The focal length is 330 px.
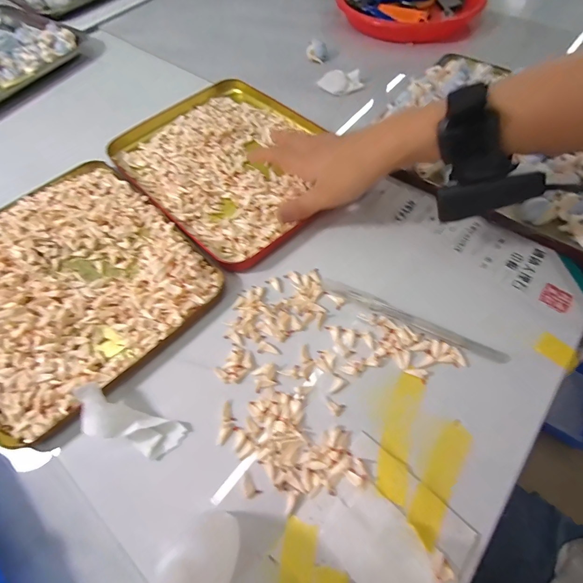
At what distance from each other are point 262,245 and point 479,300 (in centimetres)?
20.1

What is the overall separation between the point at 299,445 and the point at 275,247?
0.18 m

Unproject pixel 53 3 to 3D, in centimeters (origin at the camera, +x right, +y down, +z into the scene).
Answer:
(-40.9, -49.5, 56.3)

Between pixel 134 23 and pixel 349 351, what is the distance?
26.04 inches

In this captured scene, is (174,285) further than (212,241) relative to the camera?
No

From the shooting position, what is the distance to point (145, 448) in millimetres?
232

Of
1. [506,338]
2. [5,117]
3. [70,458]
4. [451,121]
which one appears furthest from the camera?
[5,117]

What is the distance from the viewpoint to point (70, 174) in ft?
1.19

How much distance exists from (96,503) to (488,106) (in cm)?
36.3

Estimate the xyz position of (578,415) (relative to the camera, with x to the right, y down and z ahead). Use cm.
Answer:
(76.4, 33.0, 87.0)

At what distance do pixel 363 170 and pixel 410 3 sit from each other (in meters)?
0.43

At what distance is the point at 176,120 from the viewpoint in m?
0.41

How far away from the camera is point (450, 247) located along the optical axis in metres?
0.31

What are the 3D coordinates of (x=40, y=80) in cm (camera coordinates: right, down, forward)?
(-36.9, -31.1, 48.0)

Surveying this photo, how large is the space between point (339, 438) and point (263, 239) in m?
0.19

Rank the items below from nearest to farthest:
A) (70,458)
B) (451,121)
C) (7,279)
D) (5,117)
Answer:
(451,121), (70,458), (7,279), (5,117)

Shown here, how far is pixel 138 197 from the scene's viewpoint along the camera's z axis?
34.0 centimetres

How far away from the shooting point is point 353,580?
7.51 inches

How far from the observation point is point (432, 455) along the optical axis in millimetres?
227

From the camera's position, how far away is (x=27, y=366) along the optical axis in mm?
250

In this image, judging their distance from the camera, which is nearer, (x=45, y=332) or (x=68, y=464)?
(x=68, y=464)

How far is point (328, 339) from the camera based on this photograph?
26.9 cm

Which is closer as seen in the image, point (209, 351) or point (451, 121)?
point (451, 121)
